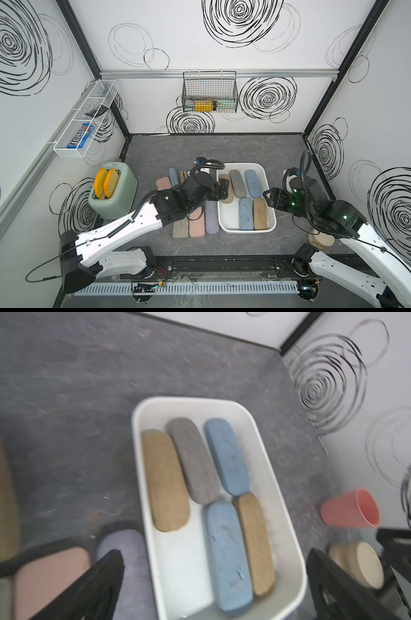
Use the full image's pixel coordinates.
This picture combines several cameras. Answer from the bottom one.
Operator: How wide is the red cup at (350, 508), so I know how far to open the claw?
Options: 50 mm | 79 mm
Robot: 79 mm
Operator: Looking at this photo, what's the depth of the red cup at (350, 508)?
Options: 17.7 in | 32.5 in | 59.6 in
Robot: 17.7 in
